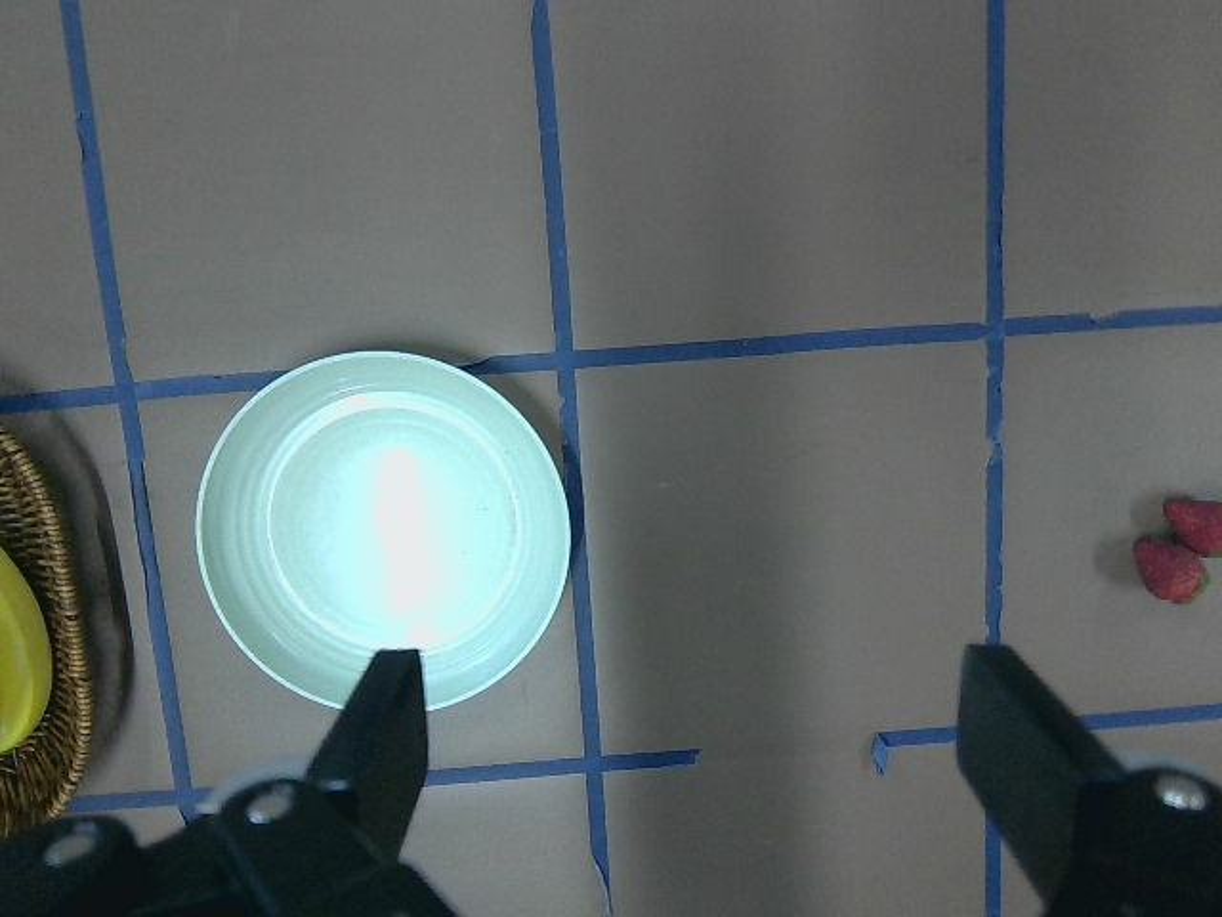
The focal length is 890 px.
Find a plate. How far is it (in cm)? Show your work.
Pixel: (379, 511)
Edges: (197, 530), (568, 530)
Size in pixels = 568 - 197 = 371 px
Actual size ~ 19.7 cm
Depth = focal length * actual size / size in pixels = 890 * 19.7 / 371 = 47.3 cm
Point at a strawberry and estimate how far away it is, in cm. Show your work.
Pixel: (1173, 572)
Edges: (1162, 599), (1175, 545)
Size in pixels = sqrt((1175 - 1162)**2 + (599 - 545)**2) = 56 px
Actual size ~ 3.1 cm
Depth = focal length * actual size / size in pixels = 890 * 3.1 / 56 = 49.3 cm
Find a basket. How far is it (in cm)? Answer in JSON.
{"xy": [44, 768], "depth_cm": 48.8}
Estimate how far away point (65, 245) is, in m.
0.47
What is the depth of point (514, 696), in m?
0.52
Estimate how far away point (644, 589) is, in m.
0.51
